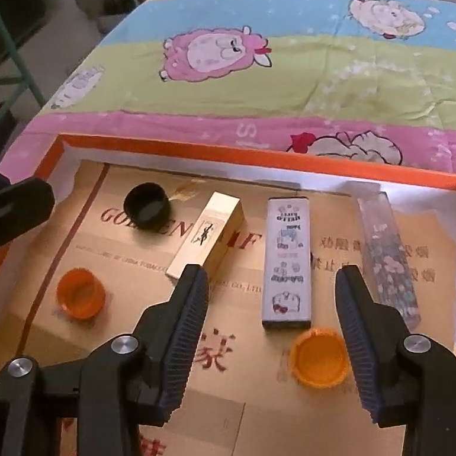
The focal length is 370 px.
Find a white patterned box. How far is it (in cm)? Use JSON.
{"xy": [288, 262], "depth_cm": 19.1}
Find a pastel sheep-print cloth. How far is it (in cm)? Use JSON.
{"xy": [311, 58], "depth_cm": 32.9}
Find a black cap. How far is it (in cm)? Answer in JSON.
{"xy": [145, 206], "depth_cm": 23.0}
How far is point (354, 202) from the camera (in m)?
0.22
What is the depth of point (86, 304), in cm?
18.3
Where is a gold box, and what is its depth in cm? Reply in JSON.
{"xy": [207, 234], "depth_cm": 19.9}
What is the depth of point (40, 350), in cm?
17.4
